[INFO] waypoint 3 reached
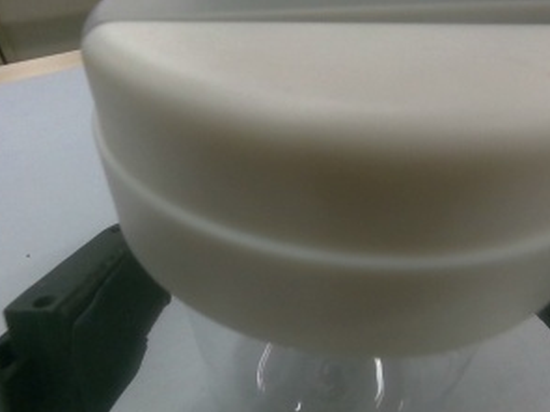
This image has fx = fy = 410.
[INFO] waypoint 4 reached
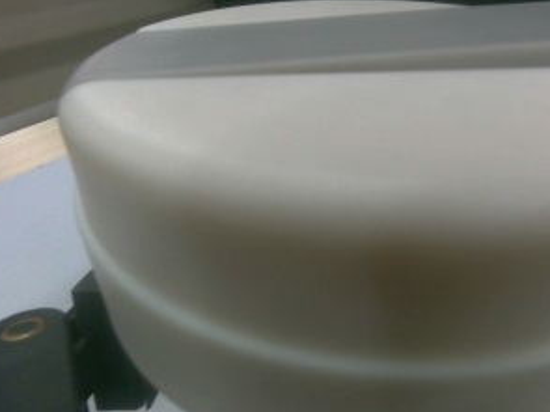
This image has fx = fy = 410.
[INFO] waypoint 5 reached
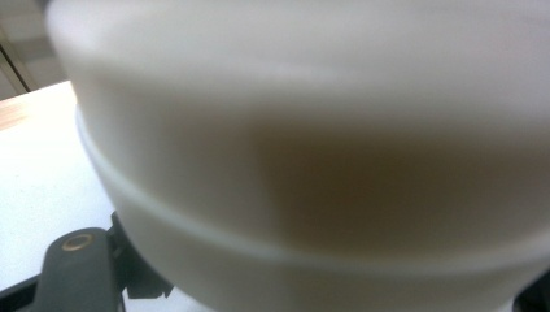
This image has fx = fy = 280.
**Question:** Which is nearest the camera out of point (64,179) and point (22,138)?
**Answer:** point (64,179)

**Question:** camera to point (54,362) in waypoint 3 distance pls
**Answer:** about 60 millimetres

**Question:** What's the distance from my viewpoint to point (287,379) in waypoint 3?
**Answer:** about 135 millimetres

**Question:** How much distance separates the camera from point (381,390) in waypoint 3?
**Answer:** about 130 millimetres

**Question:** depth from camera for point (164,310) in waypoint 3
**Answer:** about 158 millimetres

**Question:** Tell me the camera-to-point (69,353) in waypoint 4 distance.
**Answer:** about 64 millimetres

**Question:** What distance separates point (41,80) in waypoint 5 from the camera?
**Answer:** about 1112 millimetres

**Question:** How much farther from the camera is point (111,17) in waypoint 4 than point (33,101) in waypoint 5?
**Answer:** 1058 millimetres

